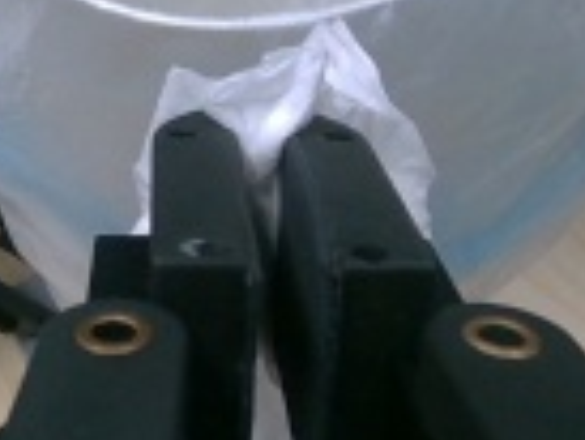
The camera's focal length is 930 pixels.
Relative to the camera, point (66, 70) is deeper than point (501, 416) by 5.2 in.
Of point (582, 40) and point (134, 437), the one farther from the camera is point (582, 40).
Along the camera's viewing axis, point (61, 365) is 2.7 in out.
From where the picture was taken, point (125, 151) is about 8.4 in away.
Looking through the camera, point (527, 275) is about 17.1 in away.
